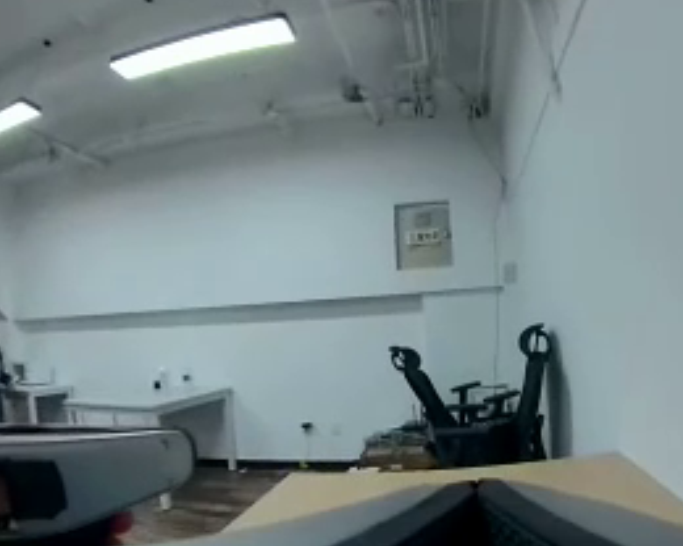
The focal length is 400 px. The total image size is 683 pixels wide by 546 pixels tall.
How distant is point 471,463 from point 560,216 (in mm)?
1097

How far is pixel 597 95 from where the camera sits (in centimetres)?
89.4

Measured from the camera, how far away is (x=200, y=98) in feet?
10.408

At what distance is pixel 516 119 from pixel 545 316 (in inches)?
46.39

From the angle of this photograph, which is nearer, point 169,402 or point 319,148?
point 169,402

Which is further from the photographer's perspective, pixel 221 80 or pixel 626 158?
pixel 221 80

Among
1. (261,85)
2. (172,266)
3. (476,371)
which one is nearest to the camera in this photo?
(476,371)

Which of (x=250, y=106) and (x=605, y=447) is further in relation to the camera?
(x=250, y=106)

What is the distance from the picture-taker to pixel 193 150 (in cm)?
358.3

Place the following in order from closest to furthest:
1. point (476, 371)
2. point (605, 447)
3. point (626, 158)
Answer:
point (626, 158)
point (605, 447)
point (476, 371)

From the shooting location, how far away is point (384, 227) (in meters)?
3.014

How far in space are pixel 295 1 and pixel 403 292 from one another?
6.669 ft

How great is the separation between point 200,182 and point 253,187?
0.515 meters

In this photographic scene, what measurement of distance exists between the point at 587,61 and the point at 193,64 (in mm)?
2755

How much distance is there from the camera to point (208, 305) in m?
3.394

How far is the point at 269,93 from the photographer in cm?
299.4

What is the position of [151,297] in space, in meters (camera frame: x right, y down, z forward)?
(-1.663, 0.200, 3.575)

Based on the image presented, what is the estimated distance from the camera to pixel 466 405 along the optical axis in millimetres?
1955

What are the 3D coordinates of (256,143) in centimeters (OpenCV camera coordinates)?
(-73.5, -106.6, 340.6)

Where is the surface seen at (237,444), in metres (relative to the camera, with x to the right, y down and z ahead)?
(-0.917, 1.397, 3.301)

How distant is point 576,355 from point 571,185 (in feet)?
2.083

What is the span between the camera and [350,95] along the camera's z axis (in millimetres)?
2564

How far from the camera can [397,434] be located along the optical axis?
268.0cm
